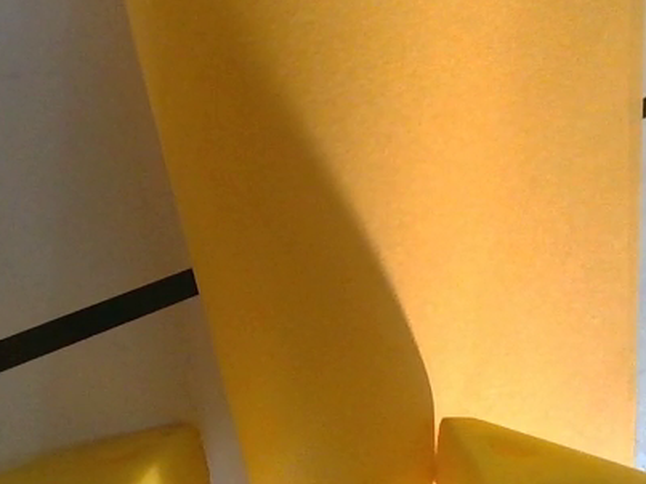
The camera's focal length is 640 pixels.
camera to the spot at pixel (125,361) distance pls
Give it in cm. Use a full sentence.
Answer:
In this image, the depth of the spot at pixel (125,361) is roughly 8.2 cm.
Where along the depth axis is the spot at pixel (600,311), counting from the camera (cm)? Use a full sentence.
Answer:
From the viewpoint of this photo, the spot at pixel (600,311) is 12.8 cm away.
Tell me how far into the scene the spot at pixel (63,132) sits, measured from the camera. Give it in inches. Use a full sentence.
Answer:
The spot at pixel (63,132) appears at a camera distance of 2.8 in.
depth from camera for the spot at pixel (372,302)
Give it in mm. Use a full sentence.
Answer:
The spot at pixel (372,302) has a depth from the camera of 92 mm.
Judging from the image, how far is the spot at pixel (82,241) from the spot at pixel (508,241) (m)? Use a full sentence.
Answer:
The spot at pixel (82,241) and the spot at pixel (508,241) sit about 0.068 m from each other.
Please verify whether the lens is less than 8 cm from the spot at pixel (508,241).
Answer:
No.
